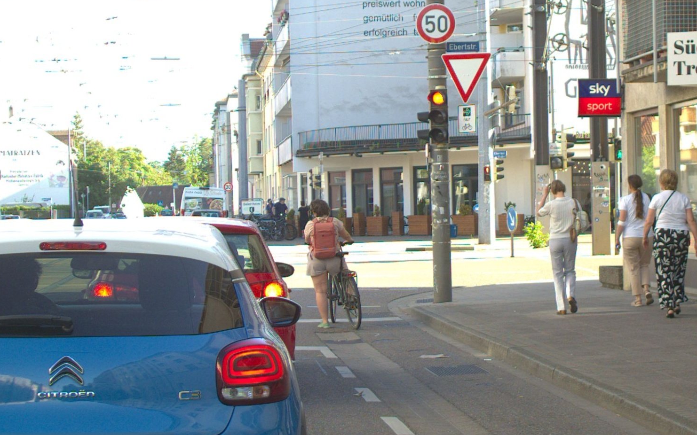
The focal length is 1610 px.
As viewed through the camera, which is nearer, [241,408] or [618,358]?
[241,408]

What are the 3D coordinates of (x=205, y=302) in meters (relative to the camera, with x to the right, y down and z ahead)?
(-0.51, 0.30, 5.74)

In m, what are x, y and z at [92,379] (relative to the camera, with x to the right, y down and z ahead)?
(-0.87, 0.54, 5.44)

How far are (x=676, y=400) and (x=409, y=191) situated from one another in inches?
2393

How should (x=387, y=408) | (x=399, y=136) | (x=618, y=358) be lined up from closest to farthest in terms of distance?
(x=387, y=408)
(x=618, y=358)
(x=399, y=136)

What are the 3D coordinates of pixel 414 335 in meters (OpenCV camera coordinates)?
(0.81, 1.44, 19.76)

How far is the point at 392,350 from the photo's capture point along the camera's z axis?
1810 centimetres

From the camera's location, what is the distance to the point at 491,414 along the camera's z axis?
12.1 meters

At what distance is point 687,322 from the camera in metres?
17.9

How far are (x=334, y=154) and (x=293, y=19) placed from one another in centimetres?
948

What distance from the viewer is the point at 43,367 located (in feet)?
17.8

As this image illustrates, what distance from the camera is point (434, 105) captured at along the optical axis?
75037mm

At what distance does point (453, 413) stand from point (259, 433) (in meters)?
6.93

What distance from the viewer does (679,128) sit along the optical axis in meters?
21.8

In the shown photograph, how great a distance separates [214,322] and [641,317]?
13.8 metres

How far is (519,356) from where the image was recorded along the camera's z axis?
15742mm

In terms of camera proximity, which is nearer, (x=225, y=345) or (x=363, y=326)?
(x=225, y=345)

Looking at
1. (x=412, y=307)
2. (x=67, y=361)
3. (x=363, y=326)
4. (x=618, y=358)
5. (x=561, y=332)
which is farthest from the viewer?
(x=412, y=307)

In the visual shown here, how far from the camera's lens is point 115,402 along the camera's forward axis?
5.40 meters

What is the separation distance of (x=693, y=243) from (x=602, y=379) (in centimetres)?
535

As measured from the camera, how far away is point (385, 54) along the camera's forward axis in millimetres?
74725

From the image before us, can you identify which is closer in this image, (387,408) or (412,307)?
(387,408)

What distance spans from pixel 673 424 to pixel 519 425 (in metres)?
1.30
